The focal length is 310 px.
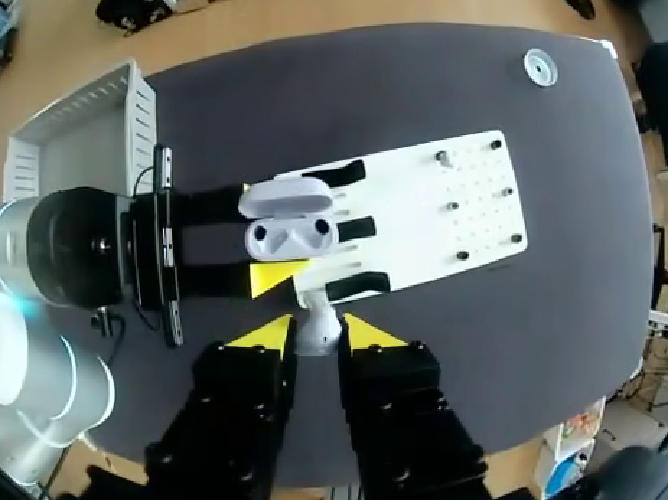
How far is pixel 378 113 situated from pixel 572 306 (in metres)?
0.402

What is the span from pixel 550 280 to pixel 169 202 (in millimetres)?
452

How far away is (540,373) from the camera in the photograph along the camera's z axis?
36.4 centimetres

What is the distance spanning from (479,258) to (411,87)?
230 mm

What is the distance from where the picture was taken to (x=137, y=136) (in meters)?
0.298

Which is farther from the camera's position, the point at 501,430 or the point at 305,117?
the point at 501,430

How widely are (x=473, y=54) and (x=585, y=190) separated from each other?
26.5 cm

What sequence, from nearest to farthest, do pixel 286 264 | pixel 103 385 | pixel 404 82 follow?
pixel 286 264, pixel 404 82, pixel 103 385

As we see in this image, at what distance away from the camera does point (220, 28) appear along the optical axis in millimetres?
1028

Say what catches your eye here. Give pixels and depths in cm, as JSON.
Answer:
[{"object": "earbud case", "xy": [293, 221], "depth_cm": 16.0}]

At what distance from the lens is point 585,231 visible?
344 millimetres

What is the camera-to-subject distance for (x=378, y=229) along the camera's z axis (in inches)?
13.50

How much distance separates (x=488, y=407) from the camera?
36.9cm

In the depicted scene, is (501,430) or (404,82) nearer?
(404,82)

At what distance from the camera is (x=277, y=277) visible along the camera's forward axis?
179mm

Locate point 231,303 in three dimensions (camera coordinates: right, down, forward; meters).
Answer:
(-0.125, 0.068, 0.358)

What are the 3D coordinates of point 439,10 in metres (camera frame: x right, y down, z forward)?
(0.490, -1.051, 0.993)

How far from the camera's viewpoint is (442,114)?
336mm
